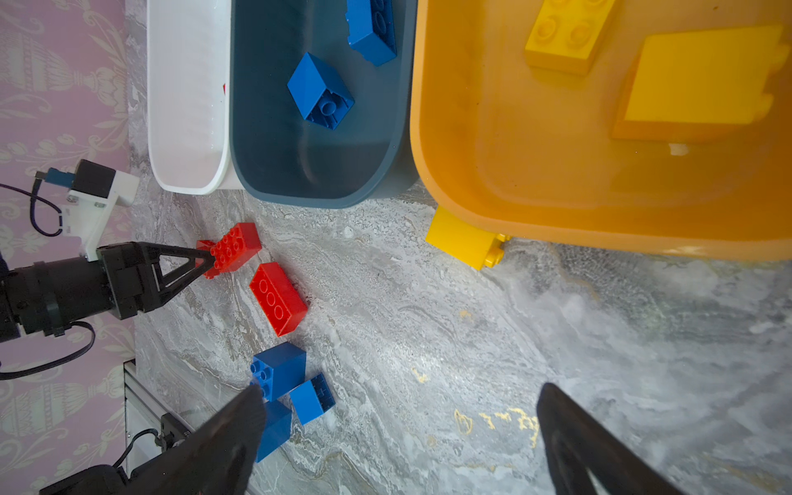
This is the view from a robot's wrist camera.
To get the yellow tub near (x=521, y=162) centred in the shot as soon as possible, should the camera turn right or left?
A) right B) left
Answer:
A
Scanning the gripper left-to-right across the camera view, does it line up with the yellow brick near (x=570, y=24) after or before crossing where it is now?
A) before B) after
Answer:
B
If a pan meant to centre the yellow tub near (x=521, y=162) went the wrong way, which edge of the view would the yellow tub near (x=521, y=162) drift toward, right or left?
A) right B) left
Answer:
A
